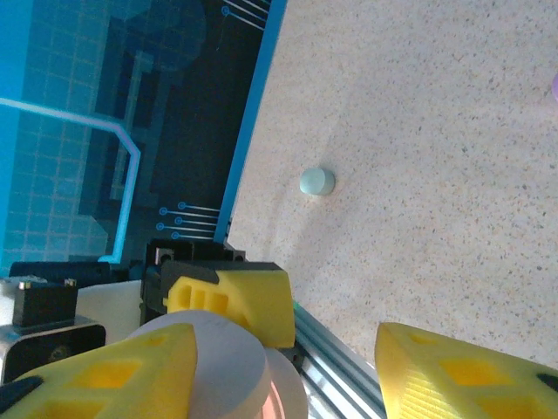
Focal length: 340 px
What depth would a depth sensor at the camera report for the spot at [330, 218]? [millimetres] 515
Let me check the distance from the spot at [264, 312] to the spot at [180, 394]. [millimetres] 57
How far from the camera would you say the spot at [186, 22] is? [millimetres] 681
